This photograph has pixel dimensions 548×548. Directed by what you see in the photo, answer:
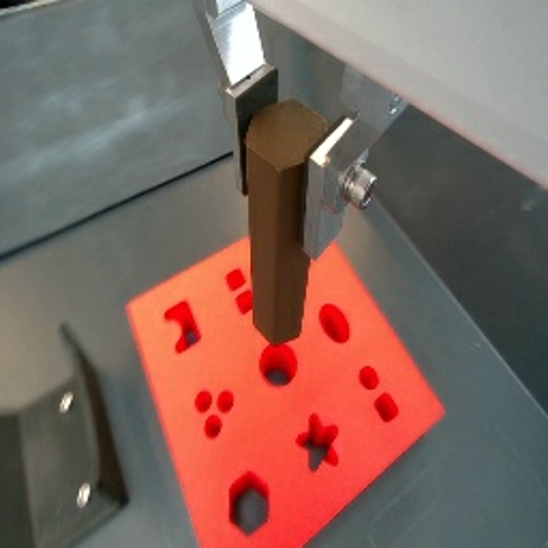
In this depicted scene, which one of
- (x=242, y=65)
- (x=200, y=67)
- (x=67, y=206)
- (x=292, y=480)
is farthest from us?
(x=200, y=67)

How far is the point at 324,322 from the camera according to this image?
37.3 centimetres

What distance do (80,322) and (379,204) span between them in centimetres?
41.7

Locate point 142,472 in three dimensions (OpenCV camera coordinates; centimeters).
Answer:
(-12.2, 14.5, 32.2)

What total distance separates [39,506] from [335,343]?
29.6 cm

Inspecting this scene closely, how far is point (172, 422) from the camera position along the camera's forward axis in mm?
296

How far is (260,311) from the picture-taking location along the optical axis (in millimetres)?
181

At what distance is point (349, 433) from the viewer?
0.973 ft

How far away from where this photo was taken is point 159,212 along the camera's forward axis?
1.547 ft

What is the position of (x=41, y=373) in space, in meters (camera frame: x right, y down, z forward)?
(-0.248, 0.082, 0.362)

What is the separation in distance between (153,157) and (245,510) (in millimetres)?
371

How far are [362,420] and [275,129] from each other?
0.783 ft

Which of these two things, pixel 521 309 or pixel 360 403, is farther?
pixel 521 309

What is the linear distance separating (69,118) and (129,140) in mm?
76

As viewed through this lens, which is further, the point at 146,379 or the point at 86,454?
the point at 146,379

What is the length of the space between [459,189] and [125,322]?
16.04 inches

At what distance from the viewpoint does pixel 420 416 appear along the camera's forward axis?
30.5 centimetres

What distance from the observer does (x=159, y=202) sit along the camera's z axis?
1.577 feet

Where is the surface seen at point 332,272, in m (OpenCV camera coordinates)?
(0.072, -0.001, 0.373)

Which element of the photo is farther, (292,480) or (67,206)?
(67,206)

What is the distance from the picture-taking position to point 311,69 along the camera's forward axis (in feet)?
1.787

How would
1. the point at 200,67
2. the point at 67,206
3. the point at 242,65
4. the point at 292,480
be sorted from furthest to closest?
1. the point at 200,67
2. the point at 67,206
3. the point at 292,480
4. the point at 242,65

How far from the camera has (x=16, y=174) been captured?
424 millimetres
